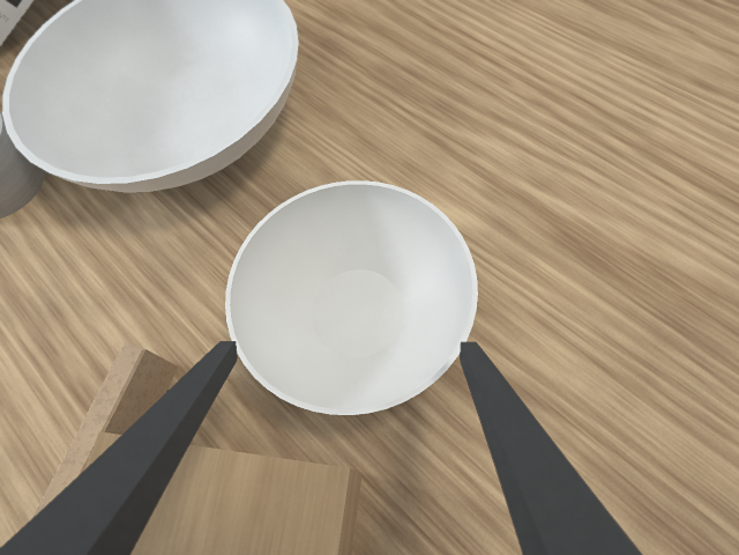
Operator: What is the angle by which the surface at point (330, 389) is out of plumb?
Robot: Roughly 46°.
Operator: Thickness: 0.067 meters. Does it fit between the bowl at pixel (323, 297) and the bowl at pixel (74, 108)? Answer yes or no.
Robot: No.
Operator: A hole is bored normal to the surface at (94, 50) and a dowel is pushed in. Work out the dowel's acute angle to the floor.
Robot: Roughly 41°.
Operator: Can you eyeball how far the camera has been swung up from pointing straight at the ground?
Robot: Roughly 25°.
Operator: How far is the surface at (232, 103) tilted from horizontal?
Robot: Roughly 0°.
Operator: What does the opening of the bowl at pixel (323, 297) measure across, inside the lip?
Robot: Roughly 0.086 meters.
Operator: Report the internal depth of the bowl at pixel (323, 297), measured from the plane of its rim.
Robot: Roughly 0.027 meters.
